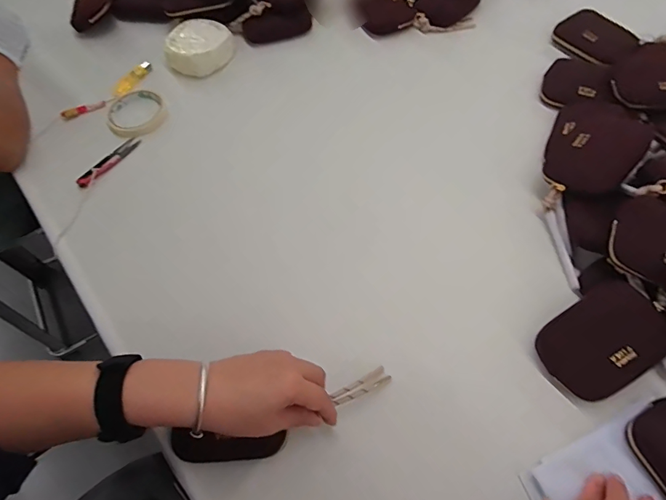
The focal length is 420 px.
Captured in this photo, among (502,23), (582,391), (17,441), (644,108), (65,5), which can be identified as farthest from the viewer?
(65,5)

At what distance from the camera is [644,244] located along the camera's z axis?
43.2cm

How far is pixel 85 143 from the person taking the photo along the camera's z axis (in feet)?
2.013

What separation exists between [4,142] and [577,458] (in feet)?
2.642

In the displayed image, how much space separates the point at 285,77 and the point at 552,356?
554 mm

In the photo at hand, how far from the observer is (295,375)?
356 mm

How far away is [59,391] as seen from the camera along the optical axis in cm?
31.7

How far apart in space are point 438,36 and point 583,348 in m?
0.550

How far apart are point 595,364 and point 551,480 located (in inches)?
4.63

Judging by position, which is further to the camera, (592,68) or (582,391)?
(592,68)

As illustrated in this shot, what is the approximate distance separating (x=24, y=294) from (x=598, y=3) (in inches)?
68.66

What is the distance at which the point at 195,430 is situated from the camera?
0.333 m

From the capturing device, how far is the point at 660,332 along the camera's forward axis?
403 mm

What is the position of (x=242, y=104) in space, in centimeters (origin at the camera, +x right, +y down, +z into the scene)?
(-14.6, -23.4, 66.8)

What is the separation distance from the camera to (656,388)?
406mm

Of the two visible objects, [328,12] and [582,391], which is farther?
[328,12]

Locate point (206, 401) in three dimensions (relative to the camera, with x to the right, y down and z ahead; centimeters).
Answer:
(-10.0, 12.0, 32.8)

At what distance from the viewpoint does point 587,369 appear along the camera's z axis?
41.0cm

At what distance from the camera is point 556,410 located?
0.428m

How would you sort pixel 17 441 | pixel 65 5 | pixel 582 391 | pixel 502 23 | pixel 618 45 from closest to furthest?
pixel 17 441 → pixel 582 391 → pixel 618 45 → pixel 502 23 → pixel 65 5

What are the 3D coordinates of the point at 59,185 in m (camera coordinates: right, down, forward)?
(-0.382, -0.090, 0.579)

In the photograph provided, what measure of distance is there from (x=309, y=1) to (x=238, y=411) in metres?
0.687
